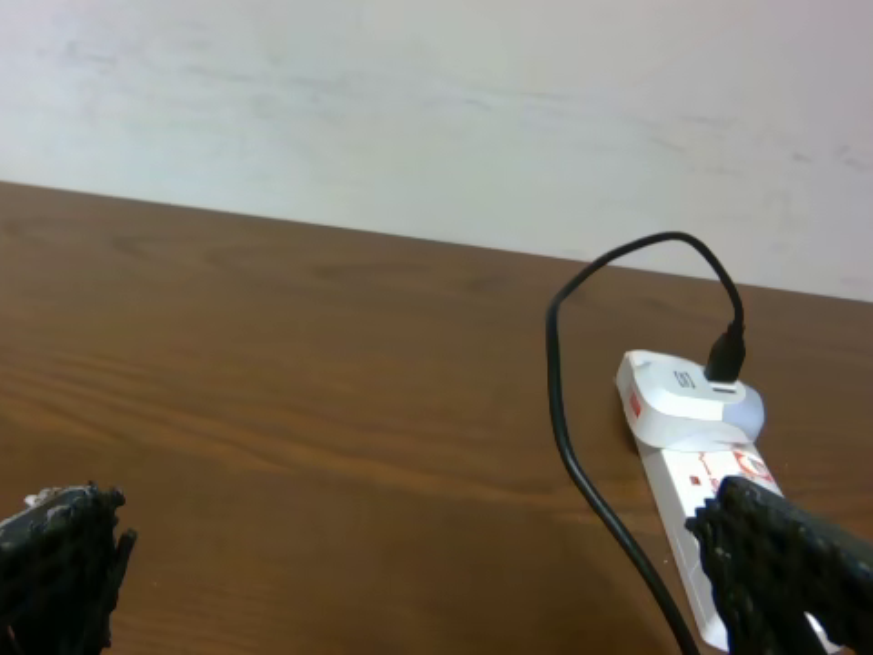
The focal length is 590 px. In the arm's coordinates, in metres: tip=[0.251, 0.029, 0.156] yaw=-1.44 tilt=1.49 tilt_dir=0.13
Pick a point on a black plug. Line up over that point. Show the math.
Black plug: at (726, 355)
Where the gripper would land: below the image
Error right in the image ≈ 0.192 m
Error up in the image ≈ 0.219 m
Image right, in the arm's axes = (cos(yaw), sin(yaw)) = (cos(-1.44), sin(-1.44)) = (0.130, -0.991)
Image up, in the arm's axes = (-sin(yaw), cos(yaw)) = (0.991, 0.130)
Move = error right × image right + error up × image up = 0.192 × (0.130, -0.991) + 0.219 × (0.991, 0.130) = (0.242, -0.162) m
Target = tip + move = (0.251, 0.029) + (0.242, -0.162) = (0.493, -0.133) m
Length of the move = √(0.242² + (-0.162)²) = 0.291 m
Already lined up (within 0.02 m)? 0.291 ≥ 0.02, so no
